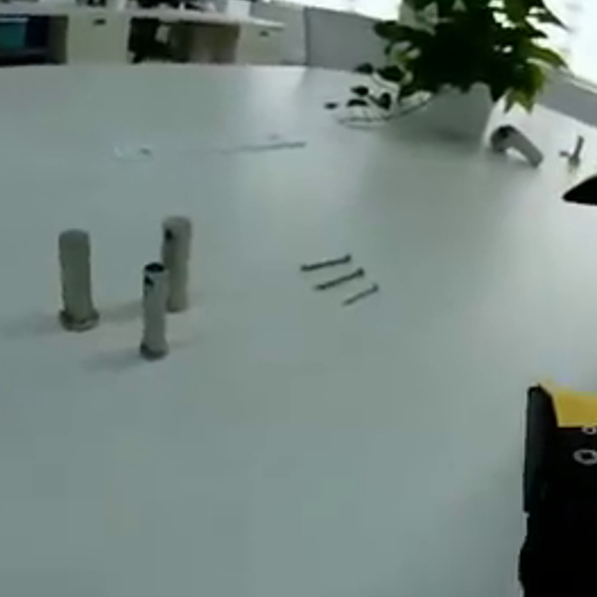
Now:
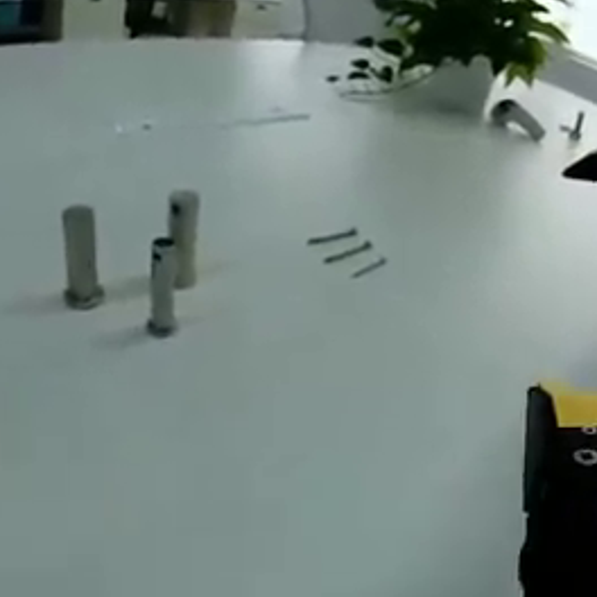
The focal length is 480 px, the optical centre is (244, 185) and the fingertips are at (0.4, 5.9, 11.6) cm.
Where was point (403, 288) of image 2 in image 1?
[398, 315]
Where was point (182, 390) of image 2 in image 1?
[173, 410]
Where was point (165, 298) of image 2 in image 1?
[157, 321]
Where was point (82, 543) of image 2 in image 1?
[72, 553]
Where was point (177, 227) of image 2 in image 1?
[170, 252]
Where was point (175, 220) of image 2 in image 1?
[168, 246]
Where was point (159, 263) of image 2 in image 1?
[151, 288]
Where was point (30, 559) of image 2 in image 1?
[29, 564]
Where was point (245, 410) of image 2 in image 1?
[234, 431]
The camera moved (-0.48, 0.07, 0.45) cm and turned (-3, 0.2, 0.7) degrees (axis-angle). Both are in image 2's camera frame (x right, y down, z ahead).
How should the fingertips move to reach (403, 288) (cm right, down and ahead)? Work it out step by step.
In image 1: (398, 315)
Lens distortion: too large to triangulate
Estimated depth ≈ 35.0 cm
Right of the camera ≈ 12.3 cm
Down from the camera ≈ 8.0 cm
From the fingertips = (right, down, depth) - fingertips = (12.3, 8.0, 35.0) - (0.4, 5.9, 11.6) = (11.9, 2.1, 23.4) cm
Would closing now pinch that exact spot? no
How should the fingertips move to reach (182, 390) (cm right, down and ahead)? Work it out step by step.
In image 1: (173, 410)
Lens distortion: too large to triangulate
Estimated depth ≈ 24.1 cm
Right of the camera ≈ -3.4 cm
Down from the camera ≈ 11.1 cm
From the fingertips = (right, down, depth) - fingertips = (-3.4, 11.1, 24.1) - (0.4, 5.9, 11.6) = (-3.8, 5.2, 12.5) cm
Would closing now pinch that exact spot? no
